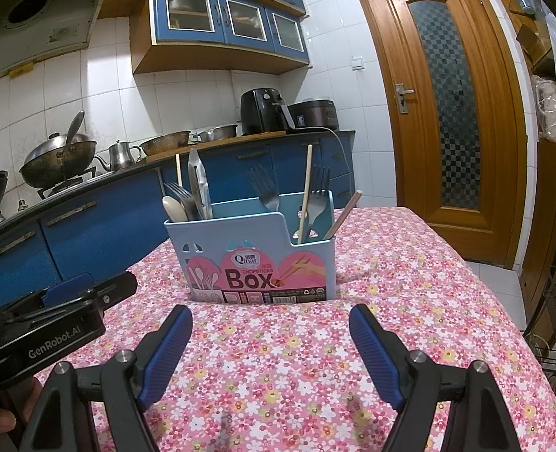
What distance separates the spoon at pixel (174, 208) from the camera, in cm? Use a full sentence. Answer: The spoon at pixel (174, 208) is at a depth of 27.9 cm.
What distance separates the spot at pixel (200, 184) from the camera, in cm? Use a full sentence. Answer: The spot at pixel (200, 184) appears at a camera distance of 30.3 cm.
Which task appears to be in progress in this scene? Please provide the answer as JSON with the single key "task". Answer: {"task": "handling or sorting eating utensils in a container"}
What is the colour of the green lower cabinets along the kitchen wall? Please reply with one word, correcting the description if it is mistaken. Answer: Blue
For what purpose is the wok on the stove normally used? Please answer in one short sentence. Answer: A wok is normally used for frying or stir-frying food.
Depth to the flowered tablecloth at pixel (293, 364), please. (Unit: cm) Use a full sentence. Answer: The distance from the camera to the flowered tablecloth at pixel (293, 364) is 17.8 cm.
Could you estimate how far the light blue utensil box at pixel (253, 245) is from the camera, in cm? Use a full sentence. Answer: From where the picture was taken, the light blue utensil box at pixel (253, 245) is about 24.7 cm away.
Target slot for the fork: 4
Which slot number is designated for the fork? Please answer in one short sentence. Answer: The fork is designated for slot 4.
